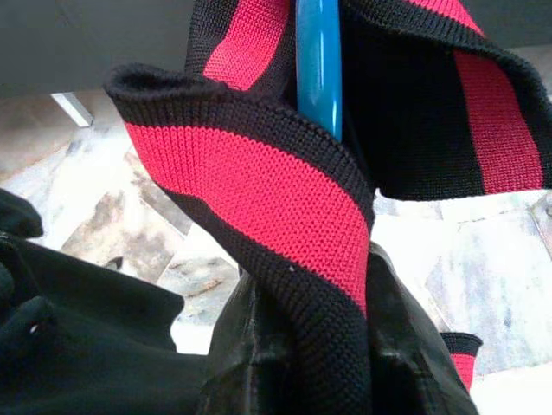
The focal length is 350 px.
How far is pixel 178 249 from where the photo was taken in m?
0.947

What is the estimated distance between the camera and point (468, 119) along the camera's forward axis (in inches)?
2.87

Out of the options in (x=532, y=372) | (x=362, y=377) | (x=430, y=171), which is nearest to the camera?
(x=362, y=377)

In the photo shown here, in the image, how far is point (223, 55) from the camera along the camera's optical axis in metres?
0.090

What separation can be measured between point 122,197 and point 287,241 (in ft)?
3.615

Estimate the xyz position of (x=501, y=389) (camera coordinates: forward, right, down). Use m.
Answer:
(0.705, 0.462, 0.373)

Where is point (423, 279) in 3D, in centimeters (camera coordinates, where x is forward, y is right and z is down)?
(82.7, 35.4, 17.3)

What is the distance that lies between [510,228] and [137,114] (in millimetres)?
1009

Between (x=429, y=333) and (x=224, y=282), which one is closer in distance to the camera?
(x=429, y=333)

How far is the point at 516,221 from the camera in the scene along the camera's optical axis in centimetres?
86.6

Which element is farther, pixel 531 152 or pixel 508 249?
pixel 508 249

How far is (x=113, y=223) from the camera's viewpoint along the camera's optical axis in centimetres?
101.1

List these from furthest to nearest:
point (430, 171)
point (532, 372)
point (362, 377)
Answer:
point (532, 372) > point (430, 171) > point (362, 377)

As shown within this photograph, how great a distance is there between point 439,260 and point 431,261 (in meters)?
0.021

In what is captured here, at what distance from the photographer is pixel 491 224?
87.0 centimetres

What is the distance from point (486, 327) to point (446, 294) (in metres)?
0.103

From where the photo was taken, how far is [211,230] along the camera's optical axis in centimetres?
6.7

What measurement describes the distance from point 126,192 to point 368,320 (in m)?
1.105

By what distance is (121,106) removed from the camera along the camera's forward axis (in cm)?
6.3

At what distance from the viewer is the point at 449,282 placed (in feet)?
2.679

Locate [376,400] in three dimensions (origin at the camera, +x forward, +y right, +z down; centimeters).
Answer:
(5.8, 1.7, 3.3)

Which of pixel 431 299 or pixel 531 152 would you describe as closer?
pixel 531 152

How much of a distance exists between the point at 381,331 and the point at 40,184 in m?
1.314
